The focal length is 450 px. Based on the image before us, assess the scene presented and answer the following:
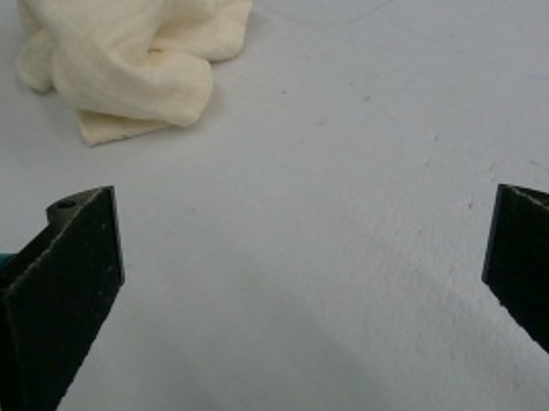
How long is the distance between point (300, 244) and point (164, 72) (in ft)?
0.341

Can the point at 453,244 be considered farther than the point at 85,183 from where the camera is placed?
No

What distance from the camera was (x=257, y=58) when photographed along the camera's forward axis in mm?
262

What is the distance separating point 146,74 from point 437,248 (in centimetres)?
14.6

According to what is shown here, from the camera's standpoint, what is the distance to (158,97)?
8.09 inches

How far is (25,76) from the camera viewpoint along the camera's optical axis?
0.240m

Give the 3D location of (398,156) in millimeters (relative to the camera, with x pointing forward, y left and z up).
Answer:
(208, -57, 23)

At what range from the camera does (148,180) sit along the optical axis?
0.654 ft

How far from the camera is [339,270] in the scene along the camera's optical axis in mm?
169

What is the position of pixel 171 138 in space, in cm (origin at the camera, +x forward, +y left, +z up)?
(21.8, 5.1, 3.4)

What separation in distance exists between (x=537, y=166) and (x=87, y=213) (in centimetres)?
19.5

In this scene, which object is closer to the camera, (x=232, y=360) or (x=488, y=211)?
(x=232, y=360)

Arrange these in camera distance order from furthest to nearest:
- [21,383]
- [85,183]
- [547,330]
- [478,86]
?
[478,86]
[85,183]
[547,330]
[21,383]

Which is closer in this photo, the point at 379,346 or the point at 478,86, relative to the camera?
the point at 379,346

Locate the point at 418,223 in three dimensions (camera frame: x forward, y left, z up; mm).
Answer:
(183, -58, -7)

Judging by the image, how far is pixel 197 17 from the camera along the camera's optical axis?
25.6 centimetres

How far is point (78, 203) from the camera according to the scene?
87 millimetres

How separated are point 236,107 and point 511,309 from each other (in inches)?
6.72

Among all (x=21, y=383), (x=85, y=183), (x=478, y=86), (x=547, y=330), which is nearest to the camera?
(x=21, y=383)

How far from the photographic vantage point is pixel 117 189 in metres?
0.197

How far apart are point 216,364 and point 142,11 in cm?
16.1

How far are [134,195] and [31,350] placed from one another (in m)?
0.135

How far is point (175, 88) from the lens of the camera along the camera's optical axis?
0.683 ft
